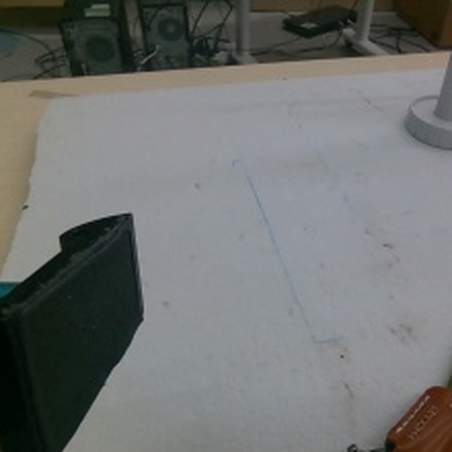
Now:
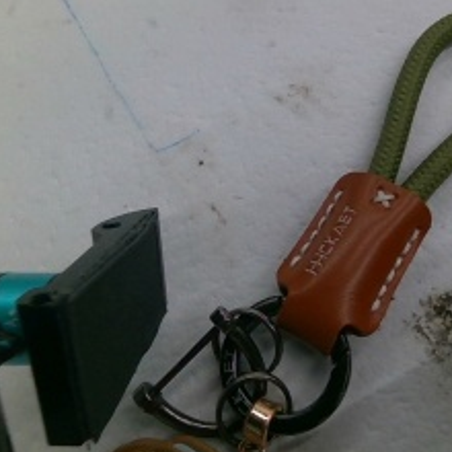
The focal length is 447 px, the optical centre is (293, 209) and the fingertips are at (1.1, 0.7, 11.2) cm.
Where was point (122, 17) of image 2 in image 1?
[304, 257]
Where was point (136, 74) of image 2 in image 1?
[309, 293]
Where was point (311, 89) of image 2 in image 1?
[412, 330]
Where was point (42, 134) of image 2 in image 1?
[249, 313]
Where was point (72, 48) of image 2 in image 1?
[274, 268]
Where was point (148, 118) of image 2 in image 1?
[314, 321]
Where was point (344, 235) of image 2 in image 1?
[431, 421]
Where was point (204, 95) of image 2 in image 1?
[348, 316]
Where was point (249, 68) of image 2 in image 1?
[376, 308]
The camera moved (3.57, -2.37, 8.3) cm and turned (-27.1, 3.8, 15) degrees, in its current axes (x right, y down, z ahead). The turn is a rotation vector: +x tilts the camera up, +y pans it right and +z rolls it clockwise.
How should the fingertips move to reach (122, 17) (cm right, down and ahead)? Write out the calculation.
In image 1: (304, 257)
Lens distortion: small
Without the rotation = (304, 257) rotated by (27.1, -3.8, -15) degrees = (257, 39)
Parallax in x = 257 - 122 = 135 px
Pixels from centre = 257 - 293 = -36 px
Depth = (focal length · move right - pixels from centre · move ahead) / parallax = (447 · 3.57 - (-36) · 8.3) / 135 = (1595.79 - (-298.8)) / 135 = 1894.59 / 135 = 14.0 cm
Right of the camera = (x - centre x) · depth / focal length = (122 - 293) · 14.0 / 447 = -5.4 cm
Down from the camera = (y - centre y) · depth / focal length = (17 - 209) · 14.0 / 447 = -6.0 cm
From the fingertips = (right, down, depth) - fingertips = (-5.4, -6.0, 14.0) - (1.1, 0.7, 11.2) = (-6.5, -6.7, 2.8) cm
If I closed now, would that point be between the fingertips? no
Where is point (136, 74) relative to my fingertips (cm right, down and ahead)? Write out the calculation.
In image 1: (309, 293)
Lens distortion: small
Without the rotation = (309, 293) rotated by (27.1, -3.8, -15) degrees = (272, 76)
Parallax in x = 272 - 136 = 136 px
Pixels from centre = 272 - 293 = -21 px
Depth = (focal length · move right - pixels from centre · move ahead) / parallax = (447 · 3.57 - (-21) · 8.3) / 136 = (1595.79 - (-174.3)) / 136 = 1770.09 / 136 = 13.0 cm
Right of the camera = (x - centre x) · depth / focal length = (136 - 293) · 13.0 / 447 = -4.6 cm
Down from the camera = (y - centre y) · depth / focal length = (74 - 209) · 13.0 / 447 = -3.9 cm
From the fingertips = (right, down, depth) - fingertips = (-4.6, -3.9, 13.0) - (1.1, 0.7, 11.2) = (-5.7, -4.6, 1.8) cm
If I closed now, would that point be between the fingertips? no
